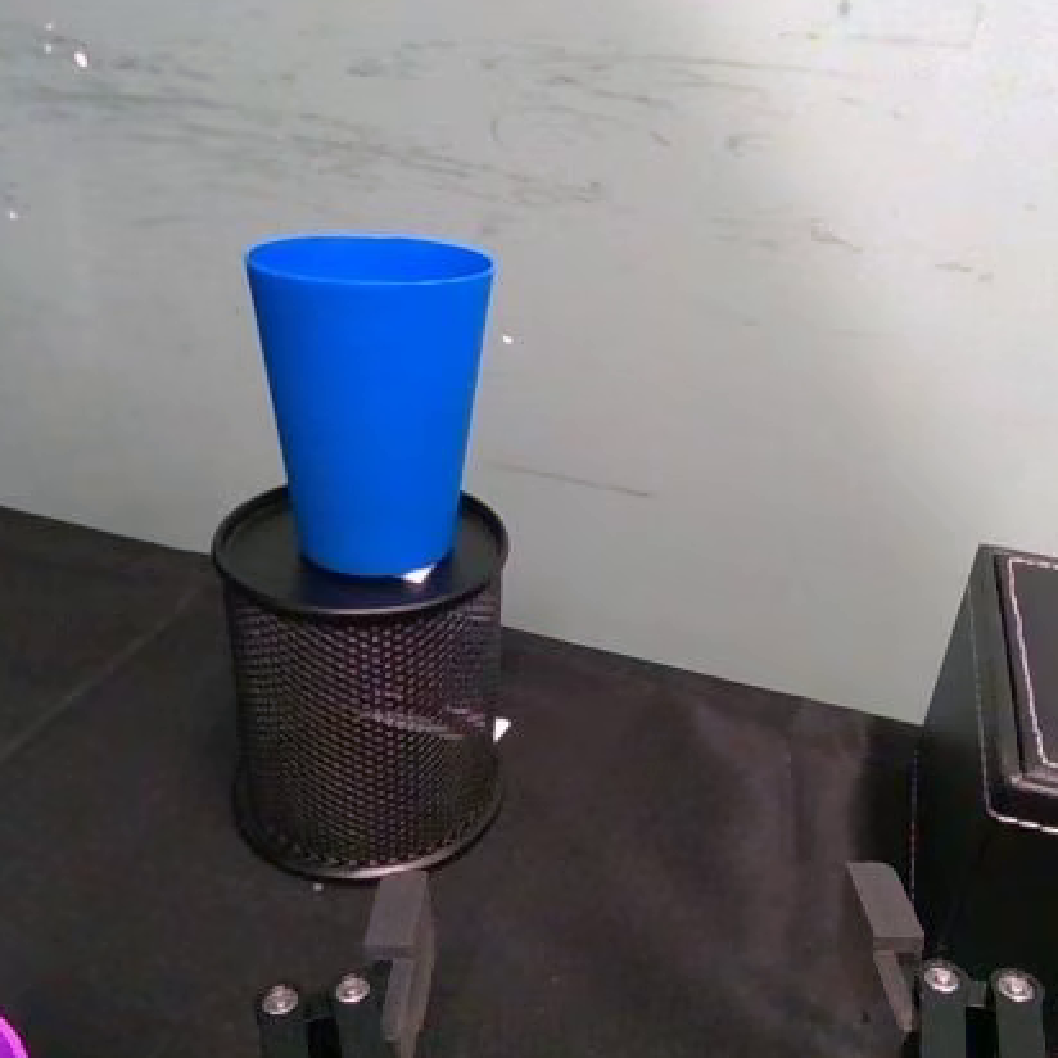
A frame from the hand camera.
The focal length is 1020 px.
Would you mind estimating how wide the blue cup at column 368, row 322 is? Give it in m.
0.049 m.
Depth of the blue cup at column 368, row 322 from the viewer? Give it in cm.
23.5 cm.
